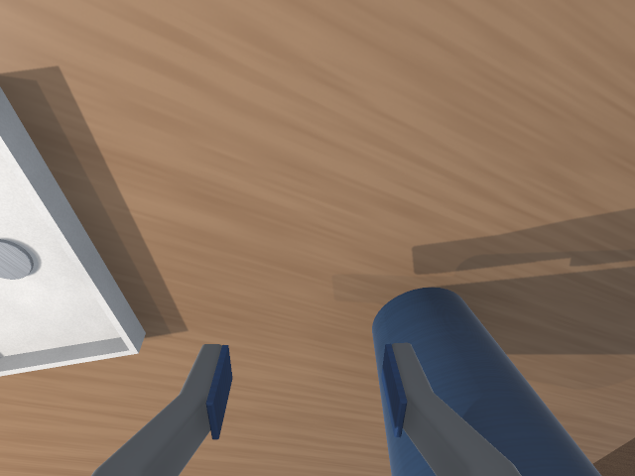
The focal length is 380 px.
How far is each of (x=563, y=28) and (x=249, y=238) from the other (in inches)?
5.43

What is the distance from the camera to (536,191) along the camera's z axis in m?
0.165

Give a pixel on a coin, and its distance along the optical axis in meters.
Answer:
(14, 261), 0.153 meters

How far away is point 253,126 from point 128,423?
0.673ft

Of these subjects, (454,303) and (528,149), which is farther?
(454,303)

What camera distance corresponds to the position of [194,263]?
169 millimetres

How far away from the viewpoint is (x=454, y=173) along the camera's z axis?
0.156m

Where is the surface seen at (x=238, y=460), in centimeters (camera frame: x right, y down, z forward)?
(-5.7, 16.0, 27.2)

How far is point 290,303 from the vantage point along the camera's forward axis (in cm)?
18.9

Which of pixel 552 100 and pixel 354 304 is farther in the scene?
pixel 354 304

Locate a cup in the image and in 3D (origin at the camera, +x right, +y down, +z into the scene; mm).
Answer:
(471, 387), at (56, 54, 138)

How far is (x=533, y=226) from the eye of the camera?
0.576 feet

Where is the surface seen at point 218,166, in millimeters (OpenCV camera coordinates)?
(-38, -27, 144)

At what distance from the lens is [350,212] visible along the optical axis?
162mm

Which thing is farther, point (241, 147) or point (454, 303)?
point (454, 303)

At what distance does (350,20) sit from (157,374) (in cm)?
19.7

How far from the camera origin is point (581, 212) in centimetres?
17.4

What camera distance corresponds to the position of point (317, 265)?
176mm

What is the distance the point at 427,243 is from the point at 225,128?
10.1cm
